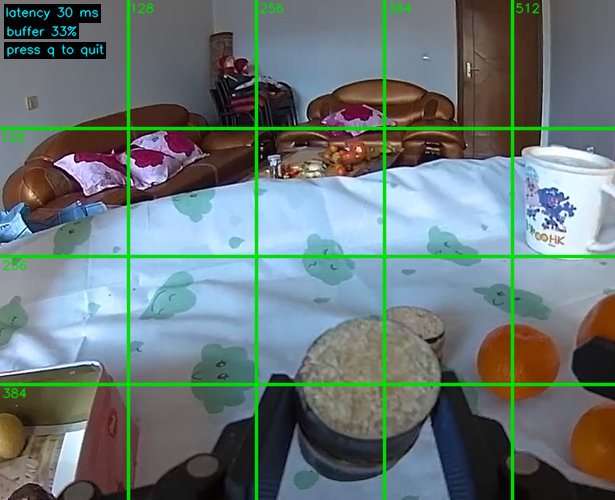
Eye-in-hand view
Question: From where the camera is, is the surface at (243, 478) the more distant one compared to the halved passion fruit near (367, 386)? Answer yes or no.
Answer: No

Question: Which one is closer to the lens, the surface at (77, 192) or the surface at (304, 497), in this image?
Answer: The surface at (304, 497)

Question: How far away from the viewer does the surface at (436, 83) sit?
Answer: 388.0 centimetres

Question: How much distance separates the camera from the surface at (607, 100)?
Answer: 226.8 centimetres

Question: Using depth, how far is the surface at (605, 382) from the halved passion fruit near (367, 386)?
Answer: 7.2 centimetres

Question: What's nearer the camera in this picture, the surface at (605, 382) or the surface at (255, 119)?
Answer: The surface at (605, 382)

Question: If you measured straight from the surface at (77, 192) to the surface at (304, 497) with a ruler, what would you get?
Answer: 240.8 centimetres

